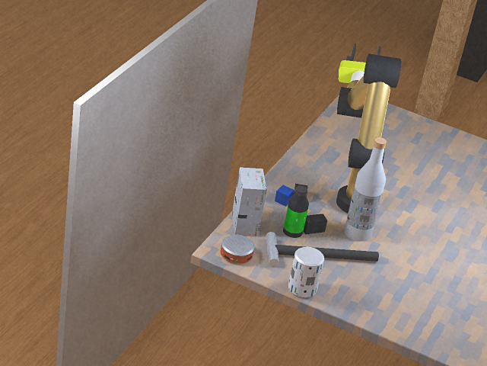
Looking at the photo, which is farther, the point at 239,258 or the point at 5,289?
the point at 5,289

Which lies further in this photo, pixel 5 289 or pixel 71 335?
pixel 5 289

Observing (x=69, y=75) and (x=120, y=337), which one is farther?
(x=69, y=75)

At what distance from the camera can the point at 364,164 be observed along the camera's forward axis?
10.700ft

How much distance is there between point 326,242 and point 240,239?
0.827 ft

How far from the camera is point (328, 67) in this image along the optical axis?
5700 mm

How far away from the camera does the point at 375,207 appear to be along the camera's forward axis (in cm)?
319.8

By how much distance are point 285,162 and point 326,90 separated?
6.774ft

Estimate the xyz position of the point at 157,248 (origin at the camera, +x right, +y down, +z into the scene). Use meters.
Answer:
(-0.276, 0.213, 3.925)

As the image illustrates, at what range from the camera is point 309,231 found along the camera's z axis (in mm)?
3247

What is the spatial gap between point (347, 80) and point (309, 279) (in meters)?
0.812

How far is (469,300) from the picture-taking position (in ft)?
10.241

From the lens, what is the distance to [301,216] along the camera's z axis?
3.190m

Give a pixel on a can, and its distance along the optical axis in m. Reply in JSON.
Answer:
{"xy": [306, 271], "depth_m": 2.984}

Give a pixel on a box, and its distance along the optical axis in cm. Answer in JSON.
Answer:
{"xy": [249, 201], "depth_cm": 314.1}

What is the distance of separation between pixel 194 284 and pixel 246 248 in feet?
4.037

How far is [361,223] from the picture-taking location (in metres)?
3.222

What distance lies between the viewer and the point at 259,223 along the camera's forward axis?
10.456 ft

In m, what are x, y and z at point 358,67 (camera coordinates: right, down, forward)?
(0.338, -0.338, 3.559)
